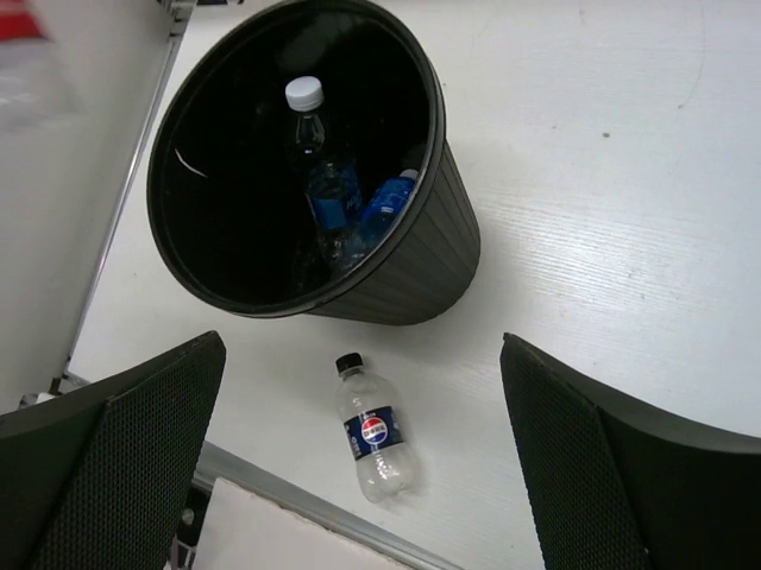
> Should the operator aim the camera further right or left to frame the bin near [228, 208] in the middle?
Left.
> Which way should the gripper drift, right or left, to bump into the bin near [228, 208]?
Left.
